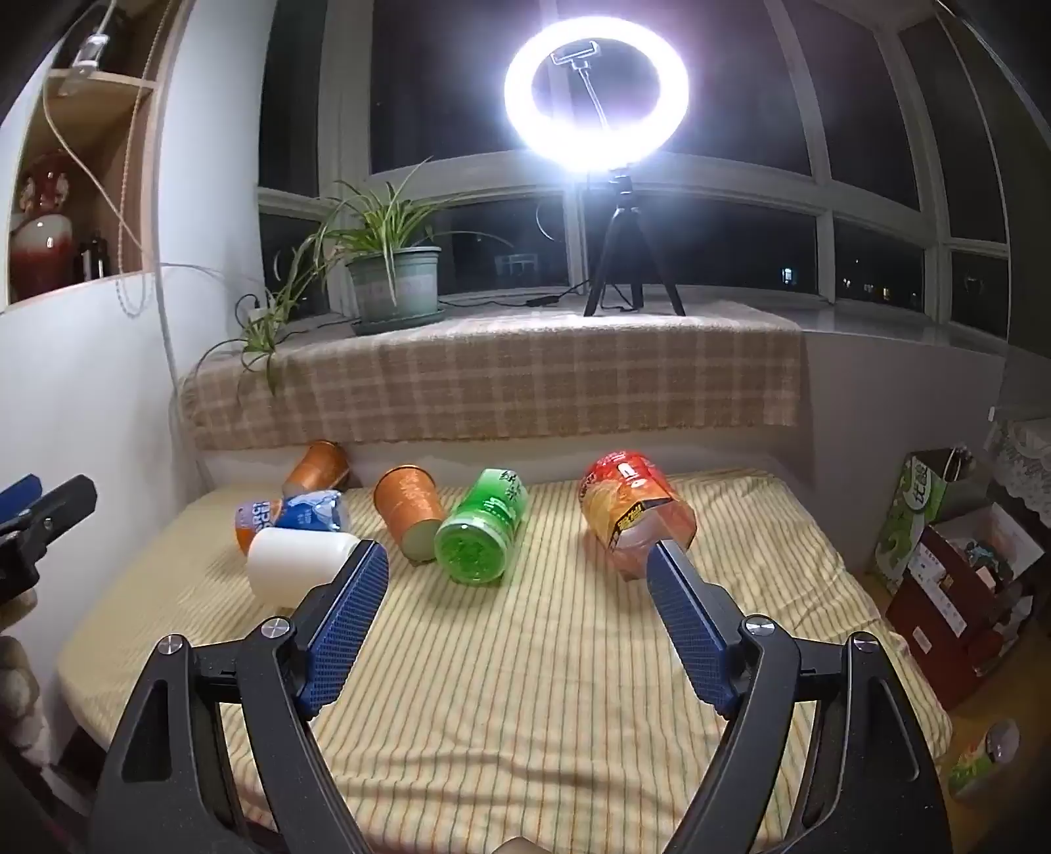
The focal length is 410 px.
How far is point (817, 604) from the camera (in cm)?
24.7
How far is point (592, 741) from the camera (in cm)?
19.1
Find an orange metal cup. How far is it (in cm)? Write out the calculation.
Pixel: (406, 502)
Edge pixels: (388, 528), (438, 498)
Span in the image = sqrt((438 - 388)**2 + (528 - 498)**2) = 58 px
Physical span ~ 5.6 cm
Distance from the camera = focal length * physical span / span in the image = 410 * 5.6 / 58 = 39.6 cm
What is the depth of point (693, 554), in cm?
33.6
